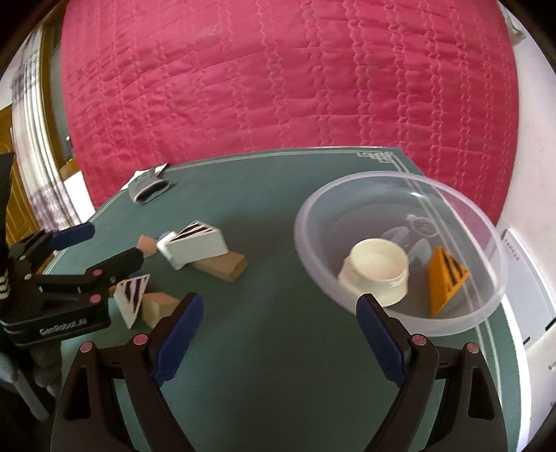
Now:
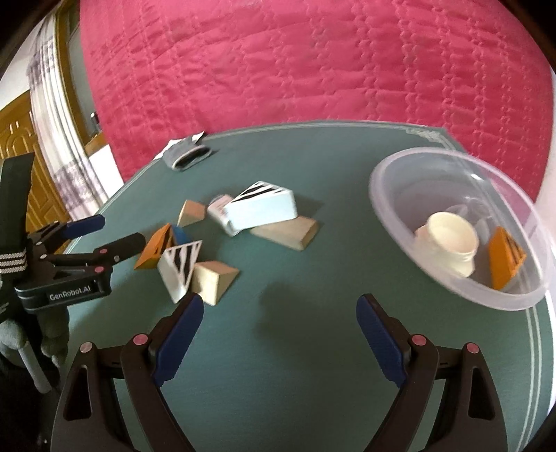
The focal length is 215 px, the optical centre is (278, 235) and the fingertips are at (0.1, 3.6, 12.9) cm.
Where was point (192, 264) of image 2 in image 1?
[141, 295]
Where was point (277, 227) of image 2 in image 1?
[212, 262]
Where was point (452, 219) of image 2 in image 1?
[382, 244]
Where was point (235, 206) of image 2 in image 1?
[174, 244]
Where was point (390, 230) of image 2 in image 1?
[305, 264]
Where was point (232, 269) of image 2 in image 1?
[174, 299]
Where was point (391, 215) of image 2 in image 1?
[309, 248]
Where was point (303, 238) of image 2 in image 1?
[231, 272]
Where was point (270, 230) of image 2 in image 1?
[206, 264]
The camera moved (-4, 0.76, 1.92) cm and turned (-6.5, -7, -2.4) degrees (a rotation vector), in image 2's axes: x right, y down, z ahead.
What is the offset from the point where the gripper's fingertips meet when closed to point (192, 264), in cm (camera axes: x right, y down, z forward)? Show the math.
Match in image 1: (141, 295)
Lens distortion: too large to triangulate
Depth ≈ 16.9 cm
Right of the camera ≈ -7.2 cm
Down from the camera ≈ 2.4 cm
From the fingertips = (right, down, depth) - fingertips = (-7.2, 2.4, 16.9) - (0.1, 3.6, 12.9) = (-7.3, -1.2, 4.0) cm
If I closed now, would that point be between the fingertips? no
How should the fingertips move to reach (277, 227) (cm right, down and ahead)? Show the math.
Match in image 1: (212, 262)
Lens distortion: too large to triangulate
Depth ≈ 19.2 cm
Right of the camera = (x - centre x) · depth / focal length = (277 - 278) · 19.2 / 215 = -0.1 cm
Down from the camera = (y - centre y) · depth / focal length = (227 - 235) · 19.2 / 215 = -0.7 cm
From the fingertips = (right, down, depth) - fingertips = (-0.1, -0.7, 19.2) - (0.1, 3.6, 12.9) = (-0.2, -4.3, 6.3) cm
If I closed now, would that point be between the fingertips? no
